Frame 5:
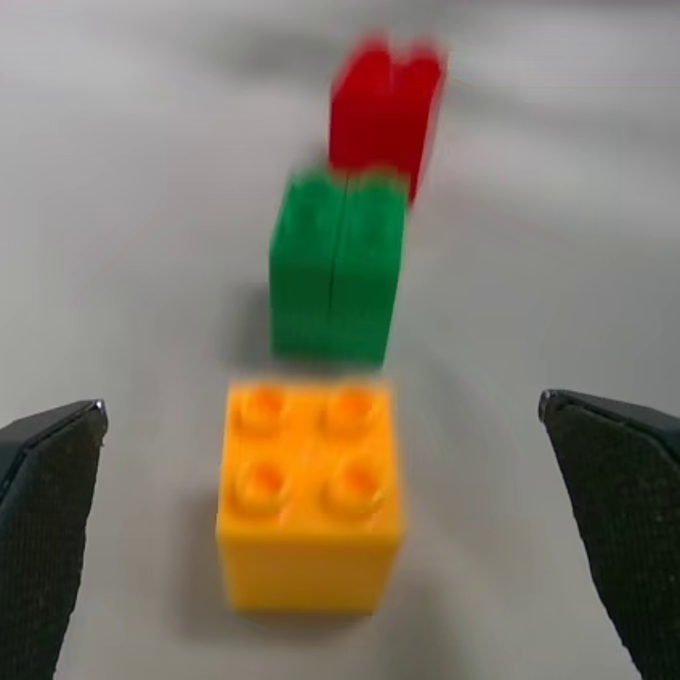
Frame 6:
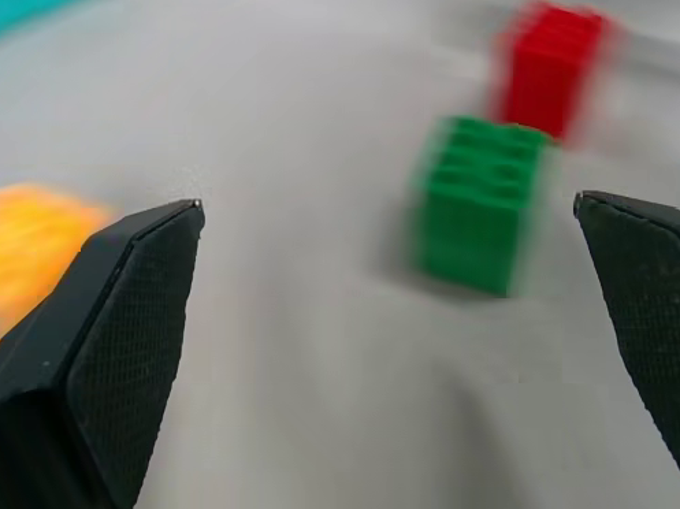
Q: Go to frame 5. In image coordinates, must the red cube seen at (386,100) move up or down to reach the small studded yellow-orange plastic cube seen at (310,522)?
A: down
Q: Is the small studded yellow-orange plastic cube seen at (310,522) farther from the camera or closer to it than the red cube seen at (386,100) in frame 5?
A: closer
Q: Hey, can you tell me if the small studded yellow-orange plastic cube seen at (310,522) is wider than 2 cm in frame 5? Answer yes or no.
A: yes
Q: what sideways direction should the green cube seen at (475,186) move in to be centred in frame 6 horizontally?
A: left
